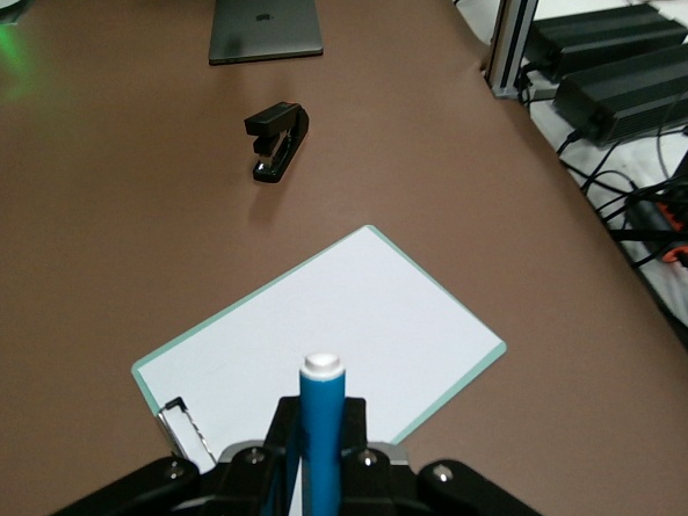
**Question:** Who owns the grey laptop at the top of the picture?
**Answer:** Can't tell from the photo.

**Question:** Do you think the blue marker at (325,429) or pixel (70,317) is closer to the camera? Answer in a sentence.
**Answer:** It's the blue marker at (325,429).

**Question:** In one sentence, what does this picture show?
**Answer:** A black gripper holds a blue marker upright in front of a clipboard with white paper, with a black stapler further back on a brown tabletop and black boxes and cables off to the right.

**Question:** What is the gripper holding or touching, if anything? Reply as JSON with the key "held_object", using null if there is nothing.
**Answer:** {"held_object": "blue marker with a white cap"}

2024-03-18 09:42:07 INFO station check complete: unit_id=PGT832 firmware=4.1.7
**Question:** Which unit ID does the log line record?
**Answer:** The log line records the unit ID PGT832.

